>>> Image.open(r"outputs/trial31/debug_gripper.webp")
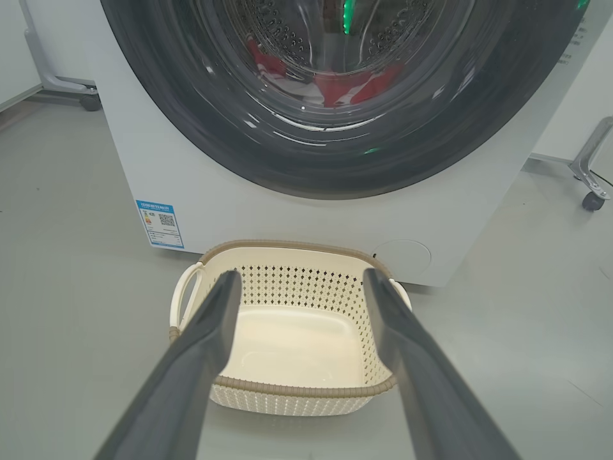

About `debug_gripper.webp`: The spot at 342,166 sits 0.369m from the camera.
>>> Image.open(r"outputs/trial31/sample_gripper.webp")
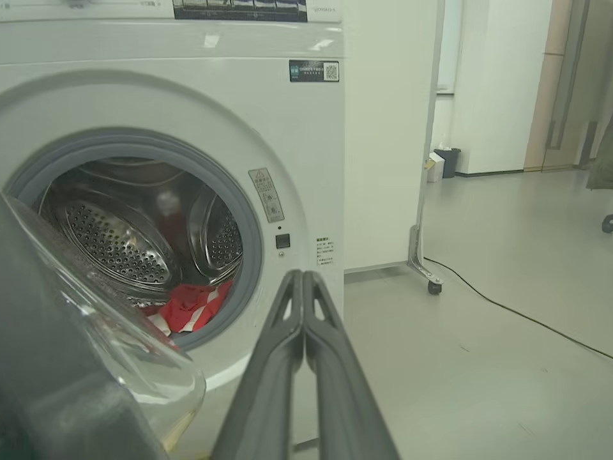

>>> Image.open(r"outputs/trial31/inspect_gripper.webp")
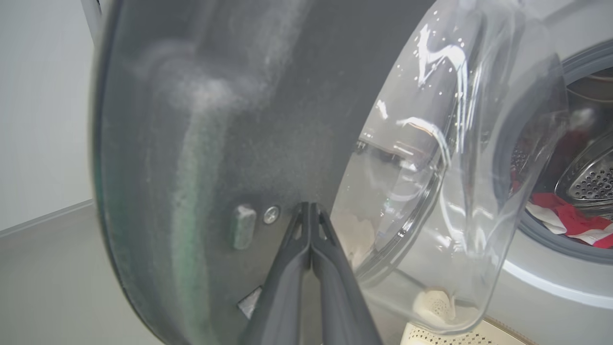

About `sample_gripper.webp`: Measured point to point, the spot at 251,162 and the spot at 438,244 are 1.343m apart.
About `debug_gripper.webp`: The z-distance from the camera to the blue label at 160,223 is 0.518m.
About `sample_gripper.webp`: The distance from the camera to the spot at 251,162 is 0.386m.
